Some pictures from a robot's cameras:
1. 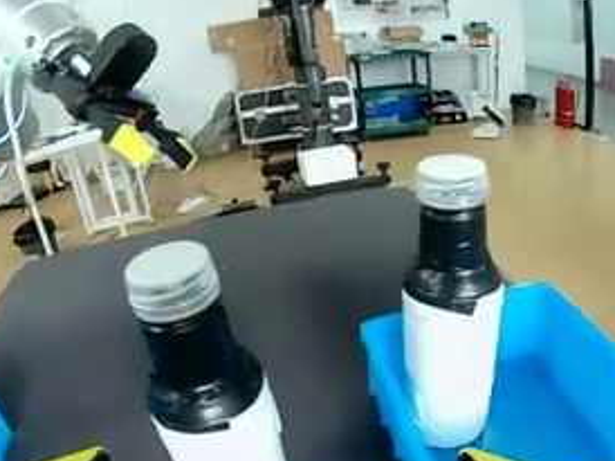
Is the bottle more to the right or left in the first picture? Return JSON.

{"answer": "left"}

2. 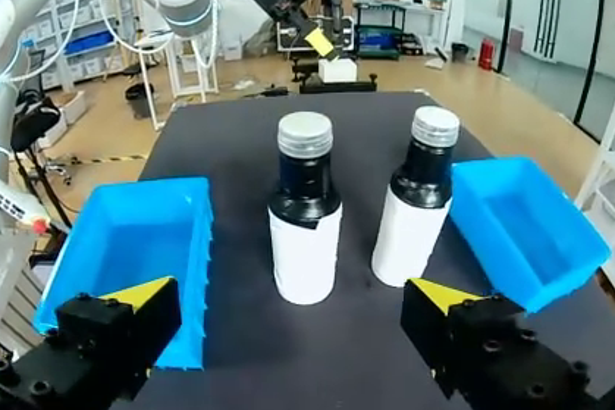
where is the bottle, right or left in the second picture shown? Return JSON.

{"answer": "right"}

